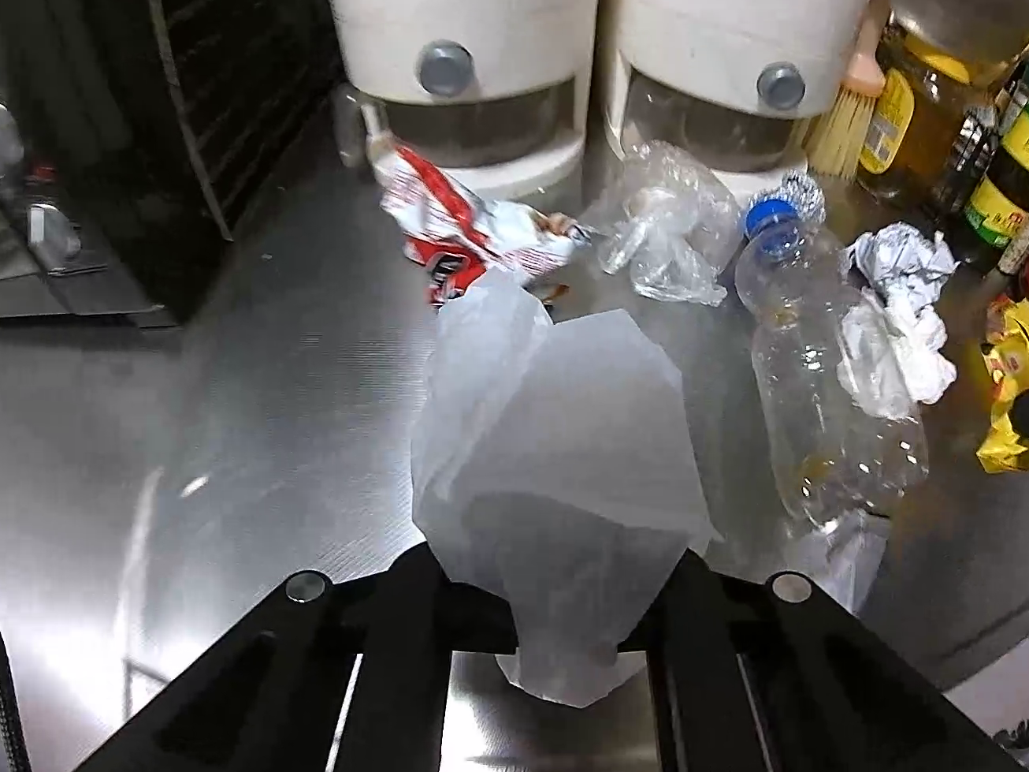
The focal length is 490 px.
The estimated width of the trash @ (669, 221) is 7.4 cm.
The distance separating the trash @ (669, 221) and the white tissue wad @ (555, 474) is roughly 18.0 cm.
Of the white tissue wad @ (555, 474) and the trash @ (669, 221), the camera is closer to the white tissue wad.
